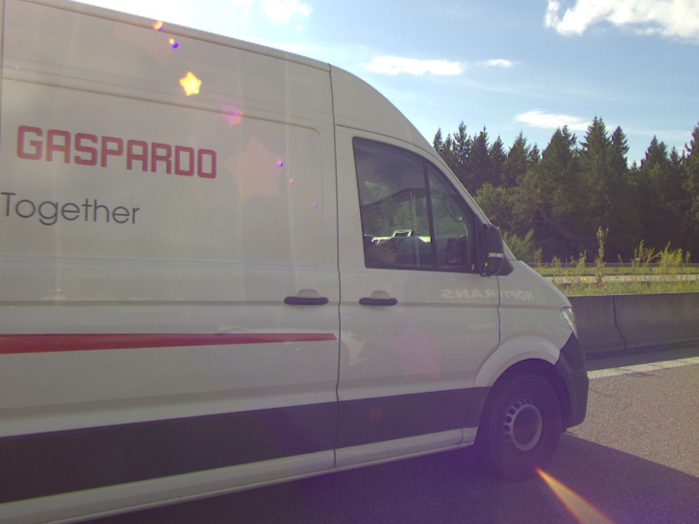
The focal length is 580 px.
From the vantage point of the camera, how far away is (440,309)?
3.50m

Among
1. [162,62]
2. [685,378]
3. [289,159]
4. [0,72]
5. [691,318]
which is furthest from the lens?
[691,318]

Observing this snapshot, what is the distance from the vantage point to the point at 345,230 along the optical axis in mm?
3257

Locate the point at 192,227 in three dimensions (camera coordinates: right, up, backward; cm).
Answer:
(-75, 16, -276)

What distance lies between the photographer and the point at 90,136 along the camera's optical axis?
2.54 m

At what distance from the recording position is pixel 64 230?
2470mm

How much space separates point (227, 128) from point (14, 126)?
2.98 feet

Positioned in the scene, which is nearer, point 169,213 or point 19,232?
point 19,232

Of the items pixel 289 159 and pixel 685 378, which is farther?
pixel 685 378

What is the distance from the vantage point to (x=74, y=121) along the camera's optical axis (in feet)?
8.24

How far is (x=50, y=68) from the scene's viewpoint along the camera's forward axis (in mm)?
2475

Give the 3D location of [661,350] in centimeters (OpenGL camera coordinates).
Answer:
(479, -130, -887)

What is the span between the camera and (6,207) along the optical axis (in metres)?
2.38

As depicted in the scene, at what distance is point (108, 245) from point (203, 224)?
419 millimetres

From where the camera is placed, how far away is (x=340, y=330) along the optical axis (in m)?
3.08

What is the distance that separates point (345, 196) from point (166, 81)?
1.08 m

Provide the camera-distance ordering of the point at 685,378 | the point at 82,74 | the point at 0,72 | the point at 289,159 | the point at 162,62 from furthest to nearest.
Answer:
the point at 685,378, the point at 289,159, the point at 162,62, the point at 82,74, the point at 0,72

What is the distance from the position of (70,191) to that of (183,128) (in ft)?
1.92

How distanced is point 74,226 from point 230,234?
0.67 meters

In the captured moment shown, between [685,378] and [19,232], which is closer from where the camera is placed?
[19,232]

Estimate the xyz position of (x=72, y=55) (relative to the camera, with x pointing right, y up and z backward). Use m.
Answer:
(-1.21, 0.87, -2.51)

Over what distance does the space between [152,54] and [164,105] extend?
0.24 metres

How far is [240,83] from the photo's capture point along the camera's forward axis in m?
2.93
